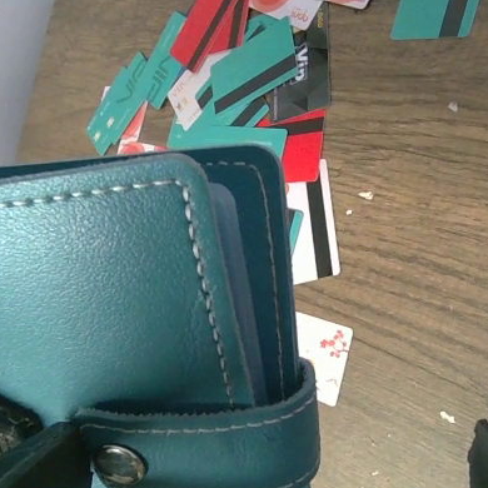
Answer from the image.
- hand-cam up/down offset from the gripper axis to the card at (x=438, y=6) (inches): 3.8 up
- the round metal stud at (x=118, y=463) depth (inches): 3.5
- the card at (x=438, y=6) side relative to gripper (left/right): right
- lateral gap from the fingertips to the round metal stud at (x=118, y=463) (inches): 1.2 left
